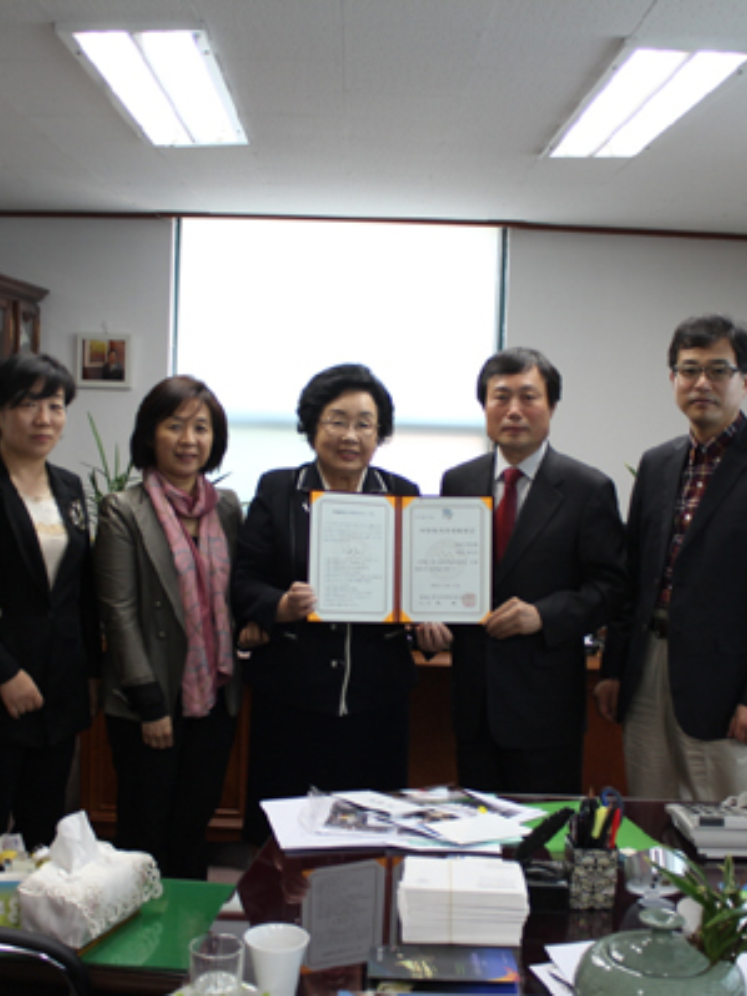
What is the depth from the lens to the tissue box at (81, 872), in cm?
177.9
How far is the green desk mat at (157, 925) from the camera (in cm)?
184.2
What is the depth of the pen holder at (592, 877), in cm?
169.9
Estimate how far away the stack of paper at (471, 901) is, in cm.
154.6
